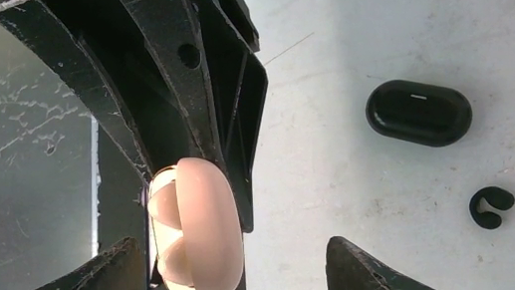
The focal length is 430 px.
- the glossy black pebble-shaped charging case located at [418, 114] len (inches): 3
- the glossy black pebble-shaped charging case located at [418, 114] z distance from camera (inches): 11
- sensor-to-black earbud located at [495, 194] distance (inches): 10
